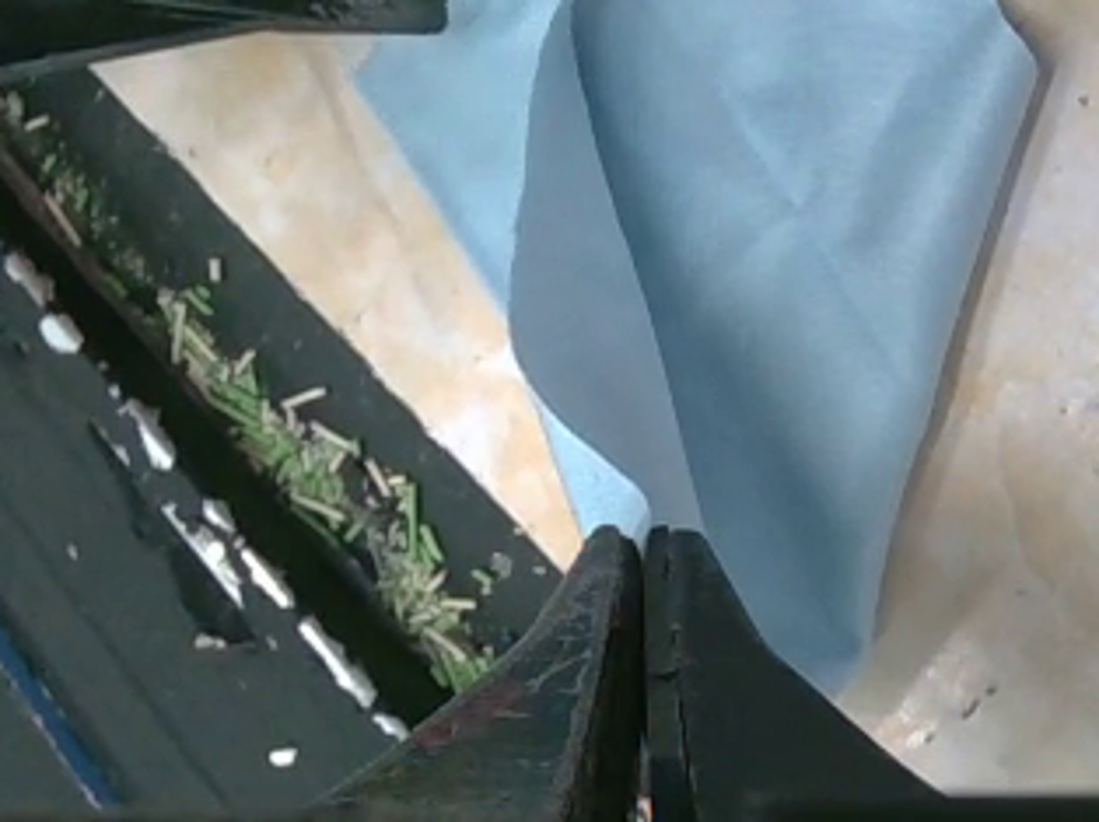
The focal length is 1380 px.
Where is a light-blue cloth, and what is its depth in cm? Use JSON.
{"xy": [708, 120], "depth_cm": 19.6}
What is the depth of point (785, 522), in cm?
18.3
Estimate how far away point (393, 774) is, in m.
0.083
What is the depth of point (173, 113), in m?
0.252
